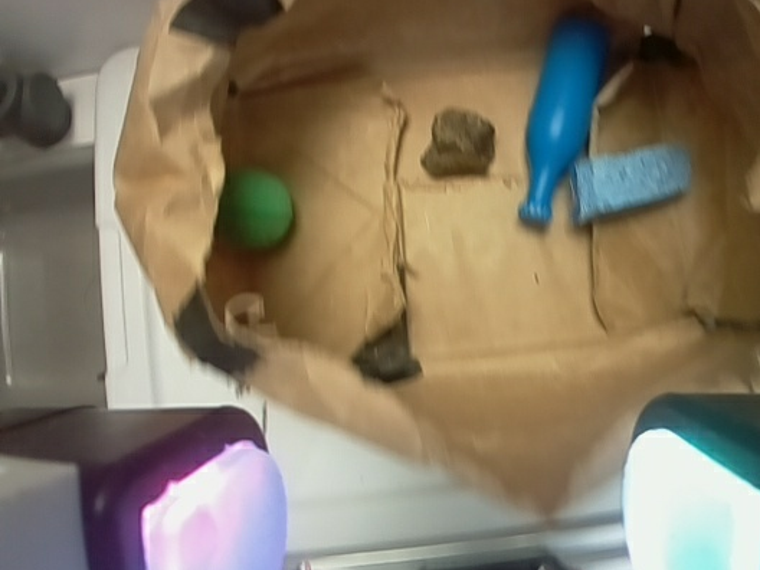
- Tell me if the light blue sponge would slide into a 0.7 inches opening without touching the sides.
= Nope.
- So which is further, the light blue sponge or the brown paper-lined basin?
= light blue sponge
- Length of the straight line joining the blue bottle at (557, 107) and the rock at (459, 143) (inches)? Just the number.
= 2.1
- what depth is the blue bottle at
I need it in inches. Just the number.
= 9.5
